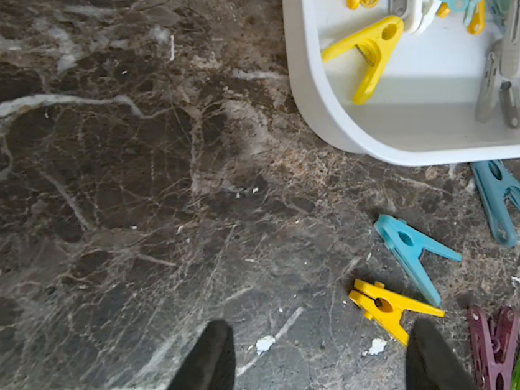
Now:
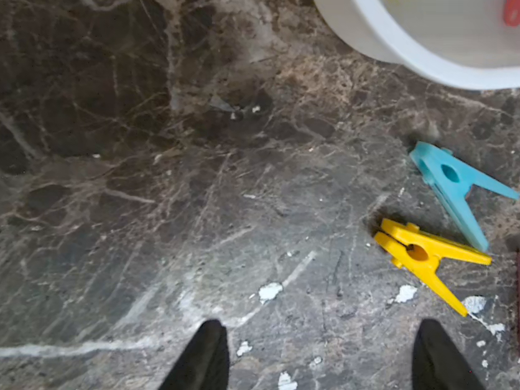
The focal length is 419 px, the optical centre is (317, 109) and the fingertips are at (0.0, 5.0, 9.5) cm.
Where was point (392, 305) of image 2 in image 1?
[366, 357]
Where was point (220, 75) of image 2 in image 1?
[229, 164]
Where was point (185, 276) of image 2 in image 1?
[196, 329]
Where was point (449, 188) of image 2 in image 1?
[406, 251]
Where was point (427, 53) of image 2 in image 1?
[379, 143]
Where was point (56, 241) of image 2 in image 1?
[97, 298]
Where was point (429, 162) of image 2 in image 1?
[389, 229]
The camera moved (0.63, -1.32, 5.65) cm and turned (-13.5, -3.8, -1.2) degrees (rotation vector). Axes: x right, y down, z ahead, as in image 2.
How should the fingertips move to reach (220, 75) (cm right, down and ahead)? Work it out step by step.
Match in image 1: (229, 164)
Lens distortion: small
Corrected for the turn = (229, 164) rotated by (13.5, 3.8, 1.2) degrees = (258, 63)
Disparity in x = 258 - 220 = 38 px
Pixels from centre = 258 - 317 = -59 px
Depth = (focal length * move right - pixels from centre * move ahead) / disparity = (419 * 0.63 - (-59) * 5.65) / 38 = (263.97 - (-333.35)) / 38 = 597.32 / 38 = 15.7 cm
Right of the camera = (x - centre x) * depth / focal length = (220 - 317) * 15.7 / 419 = -3.6 cm
Down from the camera = (y - centre y) * depth / focal length = (75 - 109) * 15.7 / 419 = -1.3 cm
Offset = (right, down, depth) - fingertips = (-3.6, -1.3, 15.7) - (0.0, 5.0, 9.5) = (-3.6, -6.3, 6.2) cm
If I closed now, would that point be between the fingertips? no
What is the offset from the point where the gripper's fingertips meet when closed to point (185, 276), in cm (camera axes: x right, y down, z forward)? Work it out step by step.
Match in image 1: (196, 329)
Lens distortion: small, but non-square pixels can throw off triangulation
Estimated depth ≈ 15.9 cm
Right of the camera ≈ -5.0 cm
Down from the camera ≈ 5.9 cm
Offset = (right, down, depth) - fingertips = (-5.0, 5.9, 15.9) - (0.0, 5.0, 9.5) = (-5.0, 0.9, 6.4) cm
If I closed now, would that point be between the fingertips? no
